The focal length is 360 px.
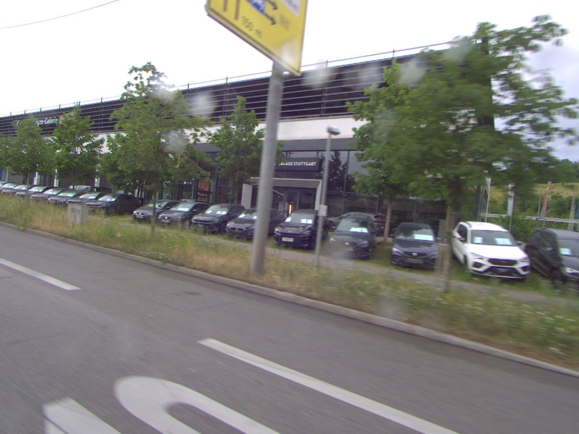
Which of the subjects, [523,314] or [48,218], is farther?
[48,218]

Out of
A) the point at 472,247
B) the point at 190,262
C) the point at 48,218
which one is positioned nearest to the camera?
the point at 190,262

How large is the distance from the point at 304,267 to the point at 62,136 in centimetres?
3179

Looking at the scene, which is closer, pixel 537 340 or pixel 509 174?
pixel 537 340

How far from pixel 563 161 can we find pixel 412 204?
34.2 m

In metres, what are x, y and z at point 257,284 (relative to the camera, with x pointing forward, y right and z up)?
(8.14, -0.73, -1.49)

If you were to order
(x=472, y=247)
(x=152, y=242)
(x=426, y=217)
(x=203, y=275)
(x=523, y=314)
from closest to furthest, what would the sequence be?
1. (x=523, y=314)
2. (x=203, y=275)
3. (x=152, y=242)
4. (x=472, y=247)
5. (x=426, y=217)

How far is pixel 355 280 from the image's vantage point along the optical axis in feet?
29.3

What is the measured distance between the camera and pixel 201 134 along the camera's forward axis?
41.9 ft

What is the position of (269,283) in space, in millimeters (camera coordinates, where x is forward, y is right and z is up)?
(8175, -474, -1482)

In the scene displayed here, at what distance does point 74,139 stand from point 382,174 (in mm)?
28235

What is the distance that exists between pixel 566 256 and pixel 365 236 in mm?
6475

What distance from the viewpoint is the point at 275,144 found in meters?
8.74

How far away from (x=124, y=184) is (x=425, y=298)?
24.9 m

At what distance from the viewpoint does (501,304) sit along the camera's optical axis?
26.3ft

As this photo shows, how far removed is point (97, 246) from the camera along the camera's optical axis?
1121 cm

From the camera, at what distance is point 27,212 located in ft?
49.4

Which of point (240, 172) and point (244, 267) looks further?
point (240, 172)

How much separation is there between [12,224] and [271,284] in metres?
12.9

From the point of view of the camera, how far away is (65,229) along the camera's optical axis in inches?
522

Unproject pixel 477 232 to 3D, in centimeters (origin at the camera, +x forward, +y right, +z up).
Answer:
(1419, 724, -60)

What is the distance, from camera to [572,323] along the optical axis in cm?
658

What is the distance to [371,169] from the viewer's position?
54.4ft
